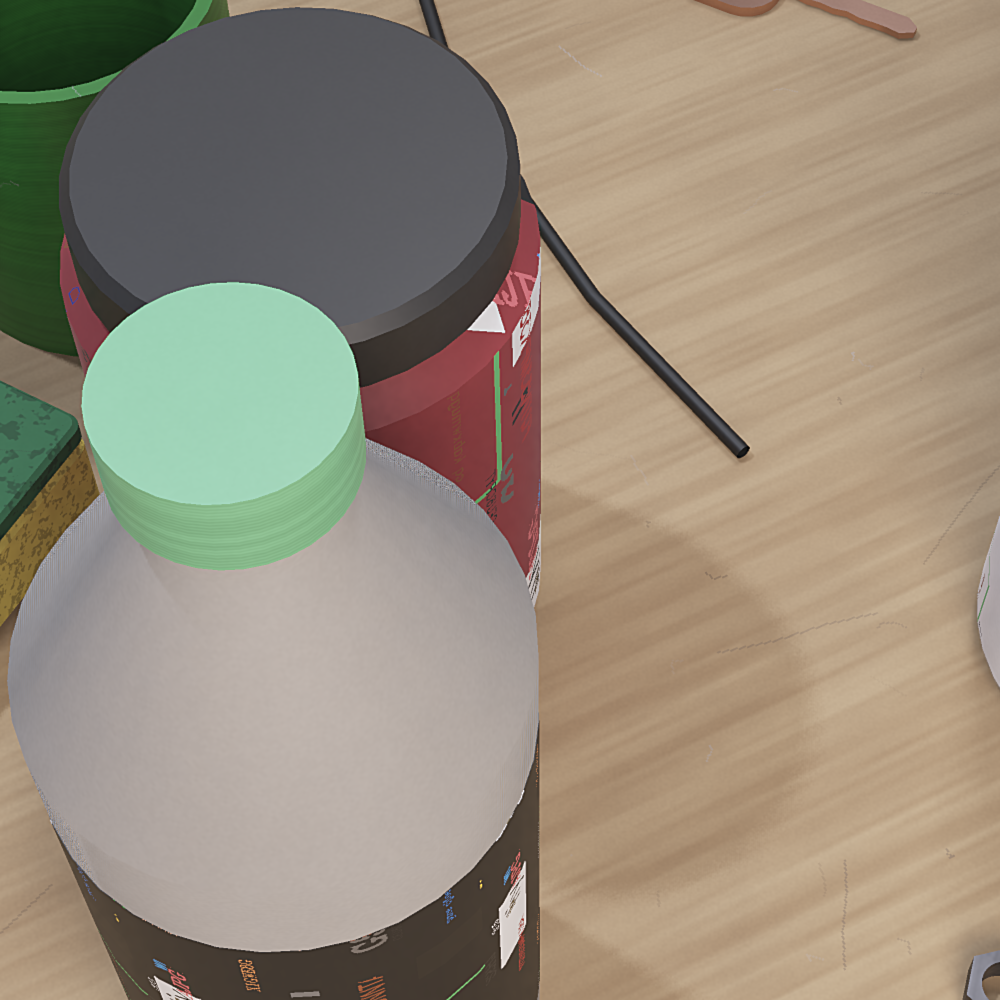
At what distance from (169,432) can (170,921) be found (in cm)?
7.5

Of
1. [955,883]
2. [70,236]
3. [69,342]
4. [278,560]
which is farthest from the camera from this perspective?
[69,342]

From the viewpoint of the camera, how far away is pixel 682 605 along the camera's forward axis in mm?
435

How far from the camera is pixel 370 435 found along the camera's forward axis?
33.4 centimetres

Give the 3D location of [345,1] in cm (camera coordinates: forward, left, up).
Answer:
(53.2, 3.8, 12.2)

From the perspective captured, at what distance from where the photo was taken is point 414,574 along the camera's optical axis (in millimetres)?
260

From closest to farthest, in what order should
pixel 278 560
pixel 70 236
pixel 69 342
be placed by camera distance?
pixel 278 560 < pixel 70 236 < pixel 69 342

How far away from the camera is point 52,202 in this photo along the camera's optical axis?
0.430 metres

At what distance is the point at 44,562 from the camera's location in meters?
0.288

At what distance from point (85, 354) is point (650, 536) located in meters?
0.143

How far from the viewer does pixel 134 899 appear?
0.277 m

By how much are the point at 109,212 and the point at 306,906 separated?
0.118m

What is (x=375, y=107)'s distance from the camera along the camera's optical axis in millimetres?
343

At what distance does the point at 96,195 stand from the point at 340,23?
0.168 feet

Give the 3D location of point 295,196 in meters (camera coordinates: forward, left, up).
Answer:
(0.333, 0.031, 0.046)

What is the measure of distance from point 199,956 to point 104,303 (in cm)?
10.1

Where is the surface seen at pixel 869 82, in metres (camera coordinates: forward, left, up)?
(0.514, -0.087, 0.098)

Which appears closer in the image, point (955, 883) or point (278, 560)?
point (278, 560)

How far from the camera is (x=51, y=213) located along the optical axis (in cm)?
43.3

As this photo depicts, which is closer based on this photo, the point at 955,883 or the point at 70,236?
the point at 70,236

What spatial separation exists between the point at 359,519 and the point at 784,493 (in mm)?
211

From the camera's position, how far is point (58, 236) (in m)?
0.439
